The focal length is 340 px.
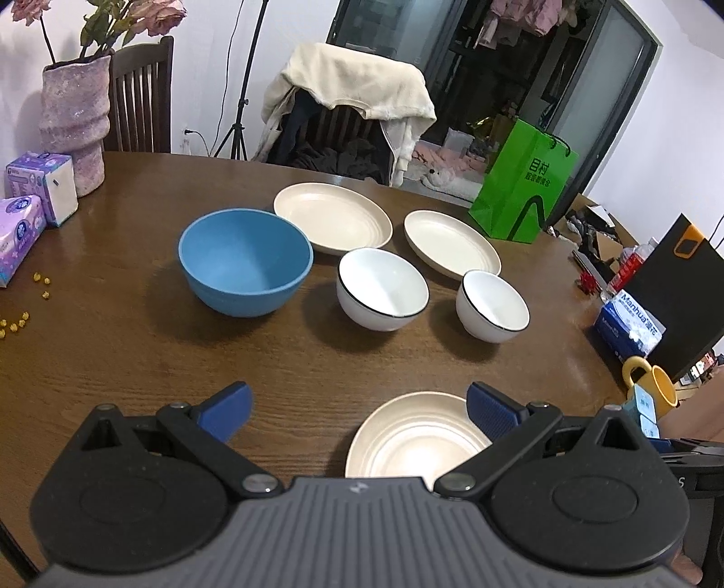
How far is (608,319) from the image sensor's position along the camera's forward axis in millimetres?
559

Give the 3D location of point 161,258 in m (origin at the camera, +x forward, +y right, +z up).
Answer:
(0.398, -0.268, 0.060)

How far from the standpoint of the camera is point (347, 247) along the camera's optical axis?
20.56 inches

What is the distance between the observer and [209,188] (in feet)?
1.778

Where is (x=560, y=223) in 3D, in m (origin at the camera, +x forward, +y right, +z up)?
(2.493, 1.727, 0.686)

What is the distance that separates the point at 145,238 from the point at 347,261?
0.298m

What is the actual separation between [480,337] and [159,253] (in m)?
0.459

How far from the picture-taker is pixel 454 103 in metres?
3.330

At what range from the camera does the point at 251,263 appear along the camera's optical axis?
418 millimetres

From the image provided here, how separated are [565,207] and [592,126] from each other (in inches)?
31.53

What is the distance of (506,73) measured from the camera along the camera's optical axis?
3043 millimetres

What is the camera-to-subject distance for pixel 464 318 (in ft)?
1.472

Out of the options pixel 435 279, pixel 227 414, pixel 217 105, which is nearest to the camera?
pixel 227 414

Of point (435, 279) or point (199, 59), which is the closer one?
point (435, 279)

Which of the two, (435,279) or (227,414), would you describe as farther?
(435,279)

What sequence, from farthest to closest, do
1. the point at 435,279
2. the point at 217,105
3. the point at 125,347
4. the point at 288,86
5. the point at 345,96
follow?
1. the point at 217,105
2. the point at 345,96
3. the point at 288,86
4. the point at 435,279
5. the point at 125,347

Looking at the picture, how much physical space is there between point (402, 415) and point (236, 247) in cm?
28.5

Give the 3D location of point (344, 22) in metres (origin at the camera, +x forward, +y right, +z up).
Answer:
(1.411, -0.090, 1.566)

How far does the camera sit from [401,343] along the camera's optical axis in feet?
1.398

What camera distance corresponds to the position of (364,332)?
42.1 cm

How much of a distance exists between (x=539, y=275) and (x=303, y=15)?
166.1 centimetres

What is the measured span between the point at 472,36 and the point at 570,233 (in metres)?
2.127

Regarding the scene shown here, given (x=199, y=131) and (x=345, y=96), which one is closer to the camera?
(x=345, y=96)
